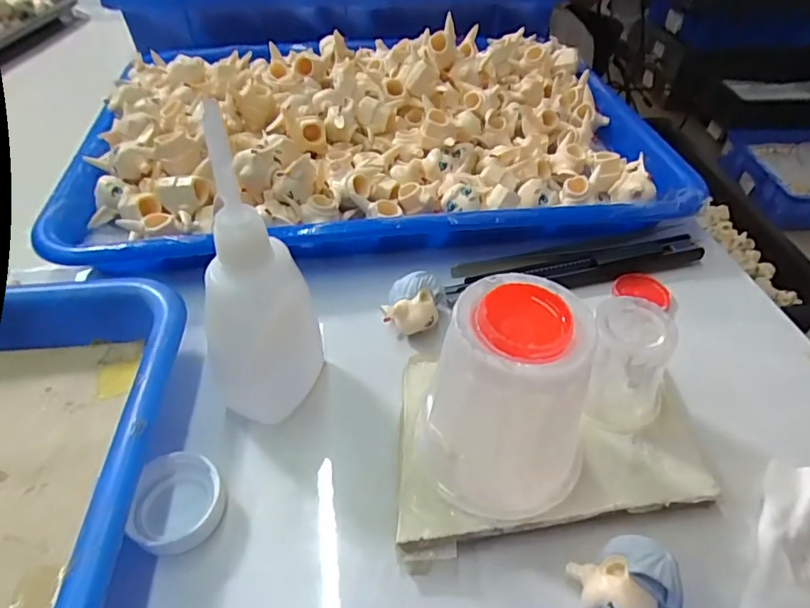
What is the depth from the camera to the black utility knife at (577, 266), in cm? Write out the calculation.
Edges: (445, 286), (705, 252)
True size across the view ~ 12.9 cm
Size in the image = sqrt((705 - 445)**2 + (286 - 252)**2) = 262 px
Focal length ~ 540 px
Depth = focal length * true size / size in the image = 540 * 12.9 / 262 = 26.6 cm
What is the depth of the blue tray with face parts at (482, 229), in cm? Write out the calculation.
Edges: (29, 233), (707, 187)
True size across the view ~ 42.1 cm
Size in the image = sqrt((707 - 29)**2 + (233 - 187)**2) = 680 px
Depth = focal length * true size / size in the image = 540 * 42.1 / 680 = 33.4 cm
